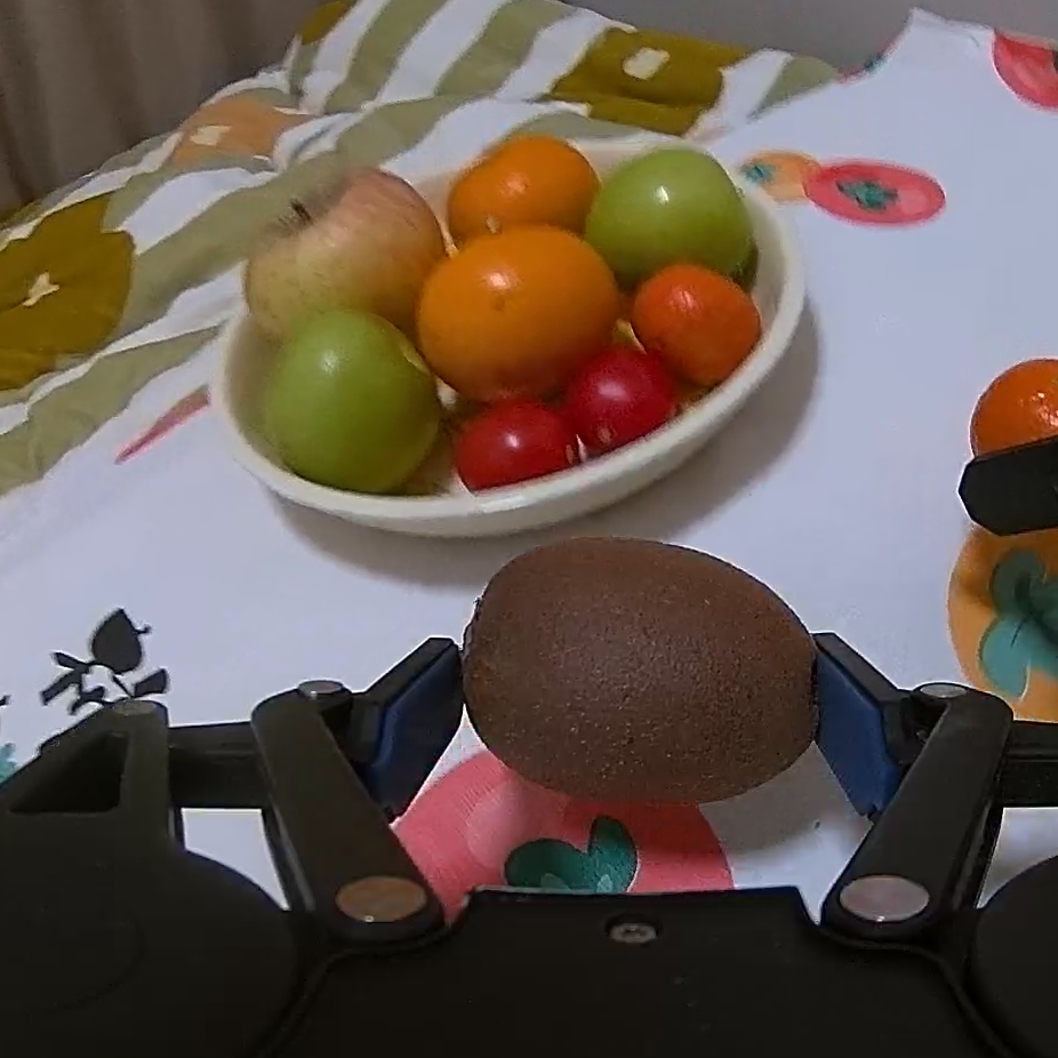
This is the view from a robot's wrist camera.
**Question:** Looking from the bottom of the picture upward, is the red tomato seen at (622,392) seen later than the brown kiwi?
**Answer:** yes

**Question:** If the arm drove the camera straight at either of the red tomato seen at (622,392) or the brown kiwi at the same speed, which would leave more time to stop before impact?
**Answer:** the red tomato

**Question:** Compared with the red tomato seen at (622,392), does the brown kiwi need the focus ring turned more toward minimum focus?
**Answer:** yes

